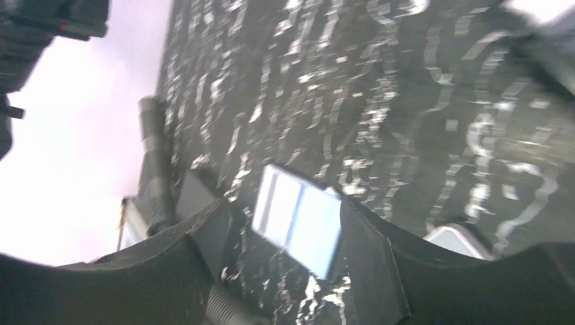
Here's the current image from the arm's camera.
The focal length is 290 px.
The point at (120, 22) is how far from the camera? 0.638 m
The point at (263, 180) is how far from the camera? 0.404 m
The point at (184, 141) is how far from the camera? 0.594 m
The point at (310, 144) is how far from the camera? 0.364 m
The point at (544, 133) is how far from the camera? 0.211 m
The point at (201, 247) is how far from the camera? 0.104 m
